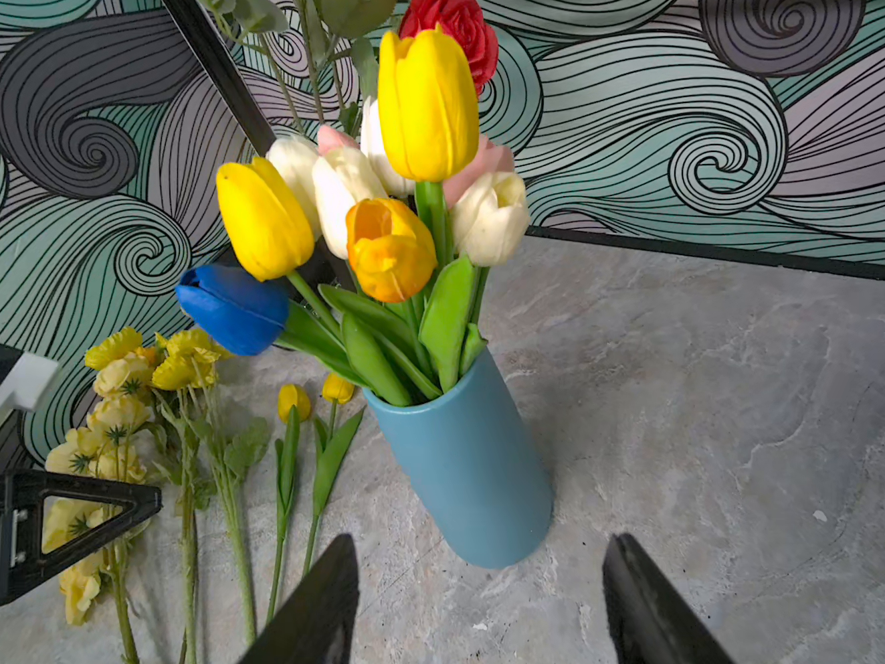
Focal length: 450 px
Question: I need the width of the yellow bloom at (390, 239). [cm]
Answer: 3.1 centimeters or so.

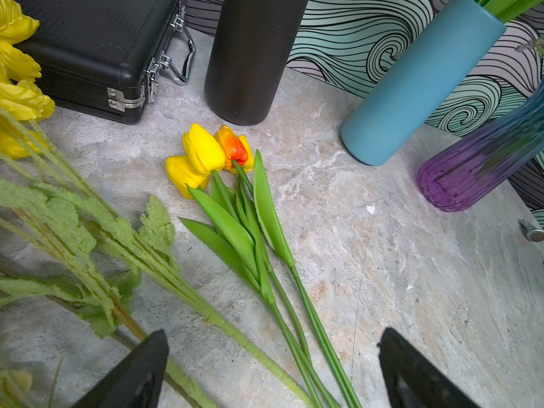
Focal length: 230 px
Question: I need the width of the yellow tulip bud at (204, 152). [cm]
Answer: 3.1 centimeters or so.

